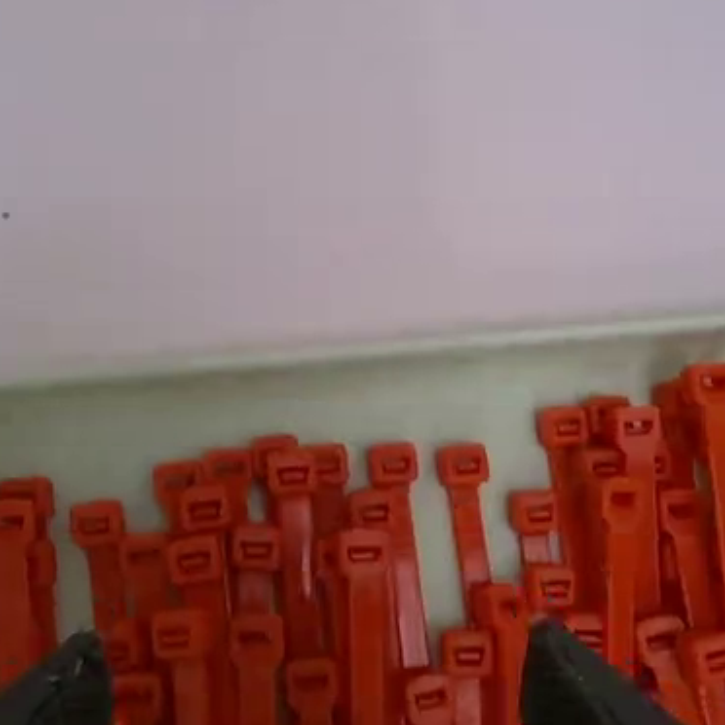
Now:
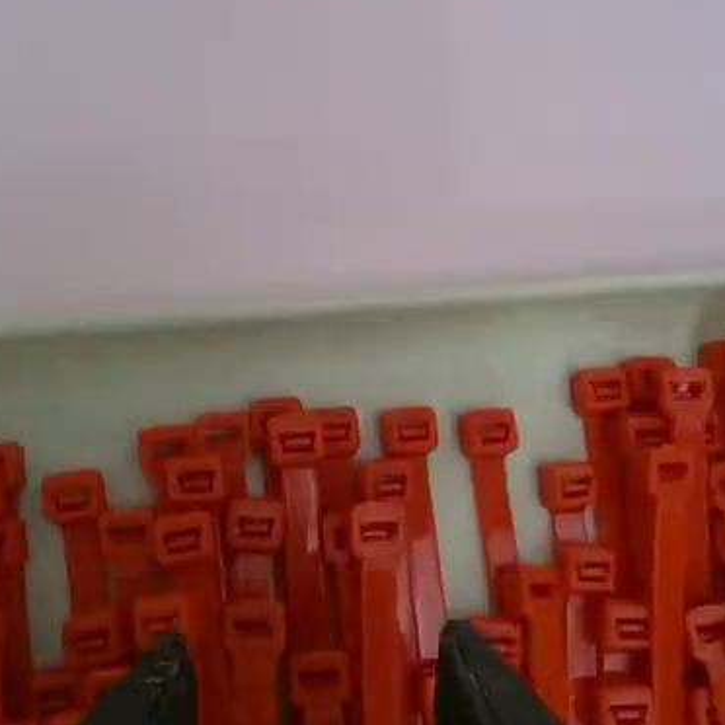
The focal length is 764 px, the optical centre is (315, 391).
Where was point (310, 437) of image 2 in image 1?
[304, 470]
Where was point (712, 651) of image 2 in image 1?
[660, 659]
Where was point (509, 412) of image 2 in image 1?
[481, 446]
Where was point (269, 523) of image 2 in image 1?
[268, 546]
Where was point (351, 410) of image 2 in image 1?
[341, 446]
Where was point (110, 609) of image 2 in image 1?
[129, 623]
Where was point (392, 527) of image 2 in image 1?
[377, 549]
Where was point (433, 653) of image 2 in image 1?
[417, 662]
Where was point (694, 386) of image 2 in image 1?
[646, 423]
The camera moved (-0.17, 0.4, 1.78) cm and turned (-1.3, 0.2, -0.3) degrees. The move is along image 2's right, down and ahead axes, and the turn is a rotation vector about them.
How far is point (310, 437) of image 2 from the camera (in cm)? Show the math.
In image 1: (304, 470)
Lens distortion: small
Without the rotation = (304, 470) rotated by (1.3, -0.2, 0.3) degrees = (301, 452)
Parallax in y = 452 - 437 = 15 px
Pixels from centre = 452 - 391 = 61 px
Depth = (focal length * move down - pixels from centre * move ahead) / parallax = (764 * 0.4 - 61 * 1.78) / 15 = (305.6 - 108.58) / 15 = 197.02 / 15 = 13.1 cm
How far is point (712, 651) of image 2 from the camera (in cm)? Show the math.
In image 1: (660, 659)
Lens distortion: small
Without the rotation = (660, 659) rotated by (1.3, -0.2, 0.3) degrees = (653, 641)
Parallax in x = 653 - 712 = -59 px
Pixels from centre = 653 - 315 = 338 px
Depth = (focal length * move right - pixels from centre * move ahead) / parallax = (764 * (-0.17) - 338 * 1.78) / (-59) = (-129.88 - 601.64) / (-59) = -731.52 / (-59) = 12.4 cm
